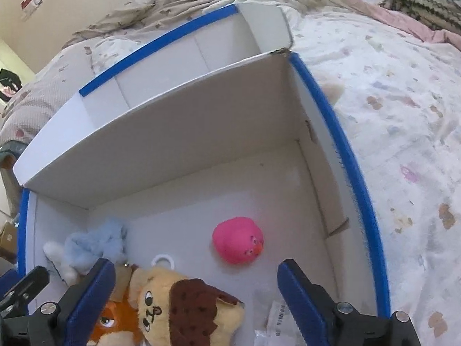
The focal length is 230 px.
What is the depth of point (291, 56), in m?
0.121
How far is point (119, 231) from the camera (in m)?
0.269
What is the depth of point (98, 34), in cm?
102.6
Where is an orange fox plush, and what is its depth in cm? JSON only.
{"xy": [111, 328], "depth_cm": 21.2}
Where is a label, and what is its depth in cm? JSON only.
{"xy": [273, 325], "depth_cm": 18.2}
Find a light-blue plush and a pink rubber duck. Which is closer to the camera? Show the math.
Light-blue plush: pixel (93, 244), depth ≈ 25.7 cm
Pink rubber duck: pixel (238, 240), depth ≈ 18.6 cm
Compare the depths: 18.6 < 25.7
Closer: pink rubber duck
